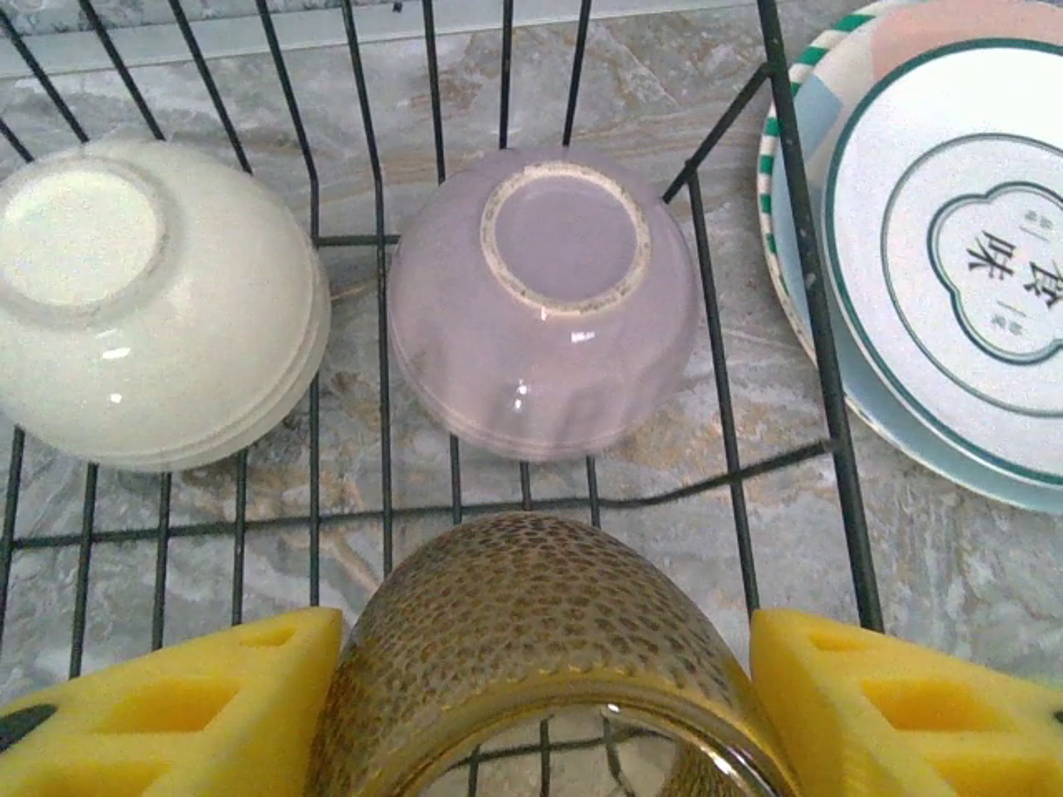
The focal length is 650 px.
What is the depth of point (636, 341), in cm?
19.9
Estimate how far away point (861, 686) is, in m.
0.067
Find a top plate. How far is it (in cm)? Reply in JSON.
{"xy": [942, 215], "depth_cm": 28.7}
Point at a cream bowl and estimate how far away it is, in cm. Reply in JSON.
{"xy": [163, 286], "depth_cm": 18.2}
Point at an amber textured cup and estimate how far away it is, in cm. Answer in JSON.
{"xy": [525, 615], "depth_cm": 7.7}
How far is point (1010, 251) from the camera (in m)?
0.287
